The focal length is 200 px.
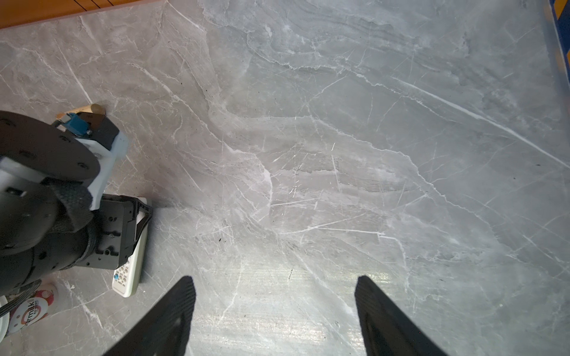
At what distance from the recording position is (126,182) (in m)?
0.345

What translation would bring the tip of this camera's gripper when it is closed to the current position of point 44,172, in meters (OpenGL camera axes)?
(-0.134, 0.051, -0.021)

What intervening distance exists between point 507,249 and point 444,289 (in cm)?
8.6

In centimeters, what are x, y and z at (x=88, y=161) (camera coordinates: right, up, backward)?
(-14.1, 0.8, -14.9)

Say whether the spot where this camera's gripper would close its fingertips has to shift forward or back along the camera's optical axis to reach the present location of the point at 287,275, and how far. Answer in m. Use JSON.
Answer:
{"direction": "forward", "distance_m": 0.181}

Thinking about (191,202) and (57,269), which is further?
(191,202)

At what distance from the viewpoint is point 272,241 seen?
0.939ft

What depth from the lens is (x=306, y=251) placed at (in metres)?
0.276

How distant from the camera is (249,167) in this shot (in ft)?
1.016

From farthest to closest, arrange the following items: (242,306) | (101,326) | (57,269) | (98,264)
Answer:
(101,326) > (242,306) > (98,264) > (57,269)

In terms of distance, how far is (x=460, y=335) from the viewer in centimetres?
23.2

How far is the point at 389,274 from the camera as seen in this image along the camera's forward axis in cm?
25.4

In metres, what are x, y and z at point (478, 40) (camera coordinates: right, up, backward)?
(0.281, 0.173, -0.279)

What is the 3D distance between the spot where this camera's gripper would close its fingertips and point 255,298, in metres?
0.218

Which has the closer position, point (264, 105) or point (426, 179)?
point (426, 179)

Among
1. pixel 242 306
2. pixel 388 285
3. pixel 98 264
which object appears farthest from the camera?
pixel 242 306

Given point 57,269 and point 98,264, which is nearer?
point 57,269

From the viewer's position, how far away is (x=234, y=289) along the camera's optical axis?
28.5cm

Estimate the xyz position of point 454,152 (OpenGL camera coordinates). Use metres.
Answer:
(0.232, 0.024, -0.263)

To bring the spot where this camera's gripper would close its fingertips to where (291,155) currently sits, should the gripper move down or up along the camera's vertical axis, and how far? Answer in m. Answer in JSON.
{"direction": "up", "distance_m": 0.074}

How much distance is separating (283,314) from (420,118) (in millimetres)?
313

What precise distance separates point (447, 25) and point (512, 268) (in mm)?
311

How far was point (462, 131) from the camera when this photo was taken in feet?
0.869

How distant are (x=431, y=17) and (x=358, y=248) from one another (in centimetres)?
33.4

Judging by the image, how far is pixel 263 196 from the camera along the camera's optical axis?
0.298 m

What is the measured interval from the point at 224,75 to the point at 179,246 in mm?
273

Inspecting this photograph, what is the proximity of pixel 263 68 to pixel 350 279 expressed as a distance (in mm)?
324
